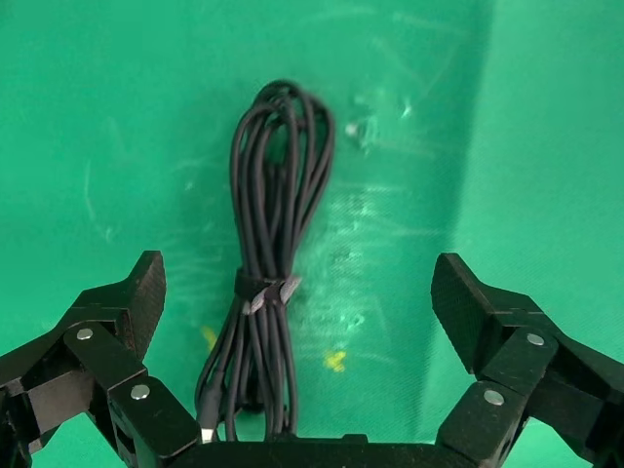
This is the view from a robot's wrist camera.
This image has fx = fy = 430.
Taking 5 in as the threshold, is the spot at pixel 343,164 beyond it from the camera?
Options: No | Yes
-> Yes
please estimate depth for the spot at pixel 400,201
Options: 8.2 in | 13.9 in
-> 8.2 in
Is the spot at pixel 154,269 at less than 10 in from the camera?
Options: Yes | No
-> Yes
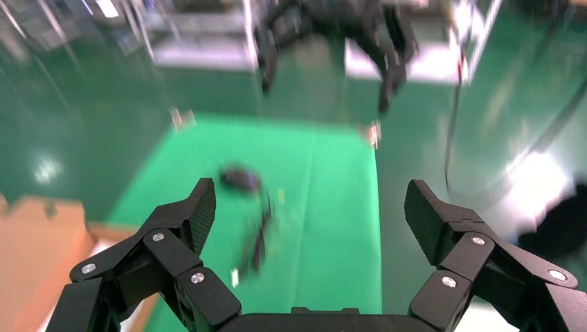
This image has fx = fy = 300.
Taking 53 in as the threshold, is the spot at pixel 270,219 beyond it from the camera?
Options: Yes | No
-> No
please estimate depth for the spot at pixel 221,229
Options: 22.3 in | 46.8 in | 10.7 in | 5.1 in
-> 22.3 in
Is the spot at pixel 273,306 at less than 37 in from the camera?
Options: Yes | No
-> Yes
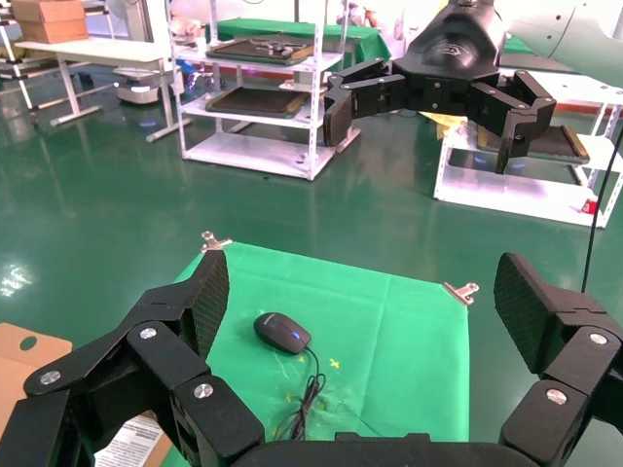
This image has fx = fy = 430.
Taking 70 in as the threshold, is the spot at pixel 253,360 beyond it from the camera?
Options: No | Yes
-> No
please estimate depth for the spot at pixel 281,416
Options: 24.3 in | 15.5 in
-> 24.3 in
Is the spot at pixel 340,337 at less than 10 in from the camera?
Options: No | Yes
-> No
